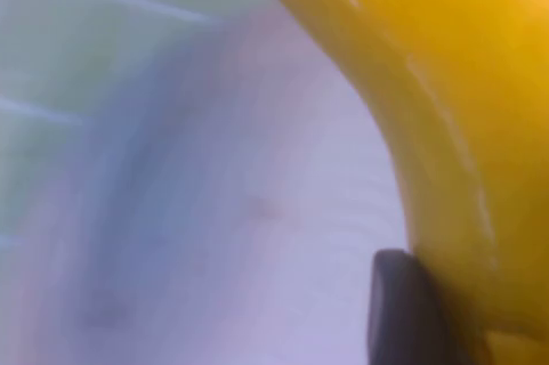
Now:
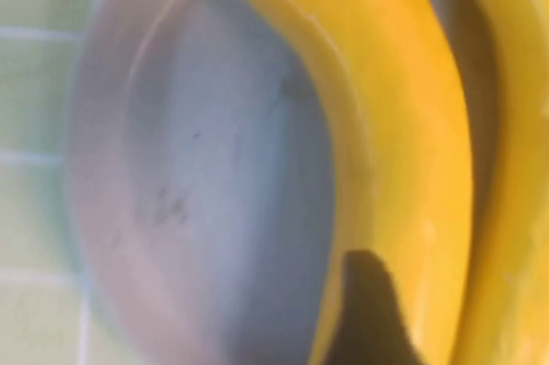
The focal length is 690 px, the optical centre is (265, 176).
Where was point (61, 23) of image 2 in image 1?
[91, 106]
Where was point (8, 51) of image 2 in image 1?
[30, 125]
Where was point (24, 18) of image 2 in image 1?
[54, 95]
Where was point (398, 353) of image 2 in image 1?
on the gripper
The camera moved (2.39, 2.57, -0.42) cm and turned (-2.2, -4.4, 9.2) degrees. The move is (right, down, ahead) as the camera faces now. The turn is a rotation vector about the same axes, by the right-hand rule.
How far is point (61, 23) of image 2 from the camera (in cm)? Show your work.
Same point in image 1: (91, 106)
Lens distortion: small
Without the rotation = (91, 106) rotated by (2.2, 4.4, -9.2) degrees = (135, 105)
Shift in y = 105 − 23 = 82 px
Pixels from centre = 105 − 176 = -71 px
Depth = (focal length × move down − pixels from centre × move ahead) ÷ shift = (690 × 2.57 − (-71) × (-0.42)) ÷ 82 = (1773.3 − 29.82) ÷ 82 = 1743.48 ÷ 82 = 21.3 cm
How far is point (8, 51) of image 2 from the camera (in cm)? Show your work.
Same point in image 1: (30, 125)
Lens distortion: small
Without the rotation = (30, 125) rotated by (2.2, 4.4, -9.2) degrees = (80, 133)
Shift in y = 133 − 51 = 82 px
Pixels from centre = 133 − 176 = -43 px
Depth = (focal length × move down − pixels from centre × move ahead) ÷ shift = (690 × 2.57 − (-43) × (-0.42)) ÷ 82 = (1773.3 − 18.06) ÷ 82 = 1755.24 ÷ 82 = 21.4 cm
